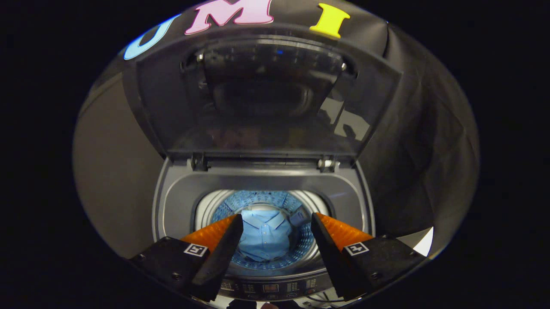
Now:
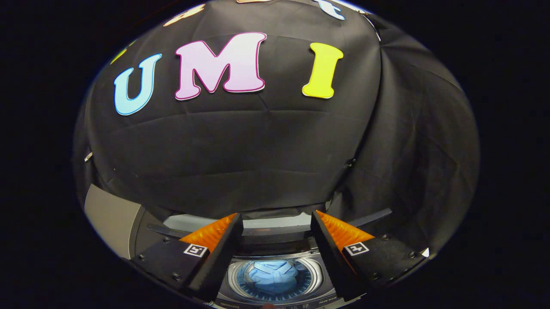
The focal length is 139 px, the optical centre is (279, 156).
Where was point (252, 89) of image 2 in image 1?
[260, 23]
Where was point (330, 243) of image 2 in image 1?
on the gripper
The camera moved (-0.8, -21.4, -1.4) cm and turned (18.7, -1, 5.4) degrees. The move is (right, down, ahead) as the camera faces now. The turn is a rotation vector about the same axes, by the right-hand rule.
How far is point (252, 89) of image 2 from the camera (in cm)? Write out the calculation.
Same point in image 1: (260, 23)
Lens distortion: too large to triangulate
Depth by eye ≈ 42.3 cm
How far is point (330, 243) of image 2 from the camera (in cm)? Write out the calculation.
Same point in image 1: it moves with the camera, so can't triangulate
Depth by eye ≈ 7.7 cm
